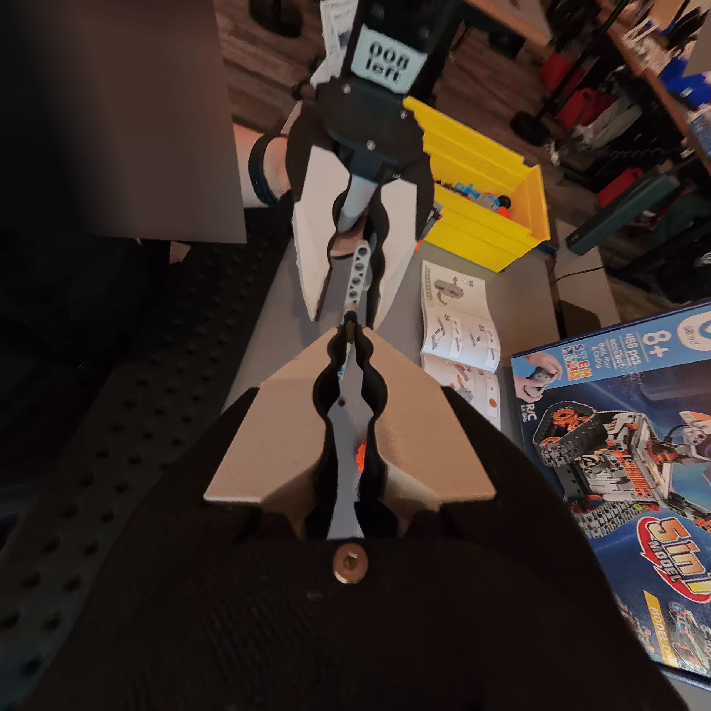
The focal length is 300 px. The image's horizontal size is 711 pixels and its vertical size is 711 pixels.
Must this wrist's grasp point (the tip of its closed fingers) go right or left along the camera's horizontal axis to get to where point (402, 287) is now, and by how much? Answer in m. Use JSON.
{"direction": "right", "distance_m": 0.076}

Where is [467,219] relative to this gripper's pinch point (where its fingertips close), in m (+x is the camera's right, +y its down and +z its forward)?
(0.179, -0.201, 0.319)

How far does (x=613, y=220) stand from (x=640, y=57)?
2904 mm

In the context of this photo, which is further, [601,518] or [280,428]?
[601,518]

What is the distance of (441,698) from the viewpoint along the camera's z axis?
3.8 cm

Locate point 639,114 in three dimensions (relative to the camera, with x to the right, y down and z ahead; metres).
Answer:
(2.172, -1.840, 2.282)

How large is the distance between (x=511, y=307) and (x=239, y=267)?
452 millimetres

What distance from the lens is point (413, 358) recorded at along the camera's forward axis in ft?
1.373

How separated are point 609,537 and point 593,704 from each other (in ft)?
1.196

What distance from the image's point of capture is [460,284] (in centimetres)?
51.0

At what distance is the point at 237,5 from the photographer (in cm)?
207.4

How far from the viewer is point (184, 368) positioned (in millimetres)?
298

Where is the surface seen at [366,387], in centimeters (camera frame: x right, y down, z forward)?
(0.4, 1.2, 10.7)

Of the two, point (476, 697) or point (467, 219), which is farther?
point (467, 219)

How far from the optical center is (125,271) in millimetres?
288

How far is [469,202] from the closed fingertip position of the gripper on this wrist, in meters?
0.399

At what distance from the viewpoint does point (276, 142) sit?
264 mm

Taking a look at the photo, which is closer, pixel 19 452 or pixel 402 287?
pixel 19 452

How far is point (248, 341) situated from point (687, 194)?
2833 millimetres

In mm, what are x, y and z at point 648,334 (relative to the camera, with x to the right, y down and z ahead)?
(328, -23, 334)

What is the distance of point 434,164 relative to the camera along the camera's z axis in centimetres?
59.3

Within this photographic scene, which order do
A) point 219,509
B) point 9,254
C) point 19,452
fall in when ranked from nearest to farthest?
point 219,509 → point 9,254 → point 19,452

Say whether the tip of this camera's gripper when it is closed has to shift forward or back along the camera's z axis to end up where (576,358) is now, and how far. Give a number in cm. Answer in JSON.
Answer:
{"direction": "forward", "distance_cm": 22.5}

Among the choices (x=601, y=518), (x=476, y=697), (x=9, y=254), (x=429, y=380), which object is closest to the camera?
(x=476, y=697)

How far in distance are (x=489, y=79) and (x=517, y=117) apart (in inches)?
32.93

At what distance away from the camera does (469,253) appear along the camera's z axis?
53.3cm

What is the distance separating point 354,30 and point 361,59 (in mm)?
16
